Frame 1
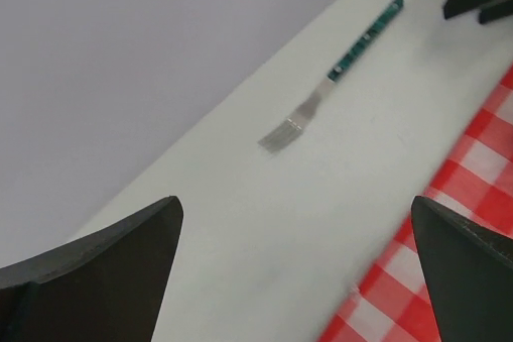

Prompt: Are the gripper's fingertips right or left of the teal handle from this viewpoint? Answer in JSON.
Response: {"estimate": "left"}

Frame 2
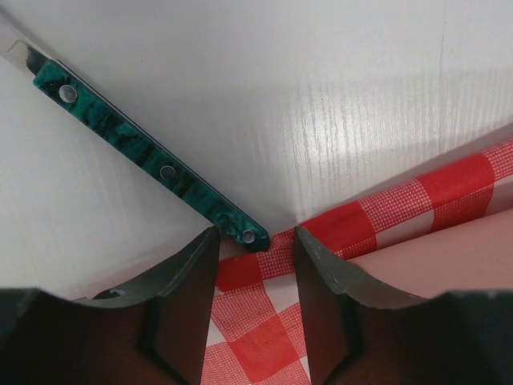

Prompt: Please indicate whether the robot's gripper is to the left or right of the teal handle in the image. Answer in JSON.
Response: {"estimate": "right"}

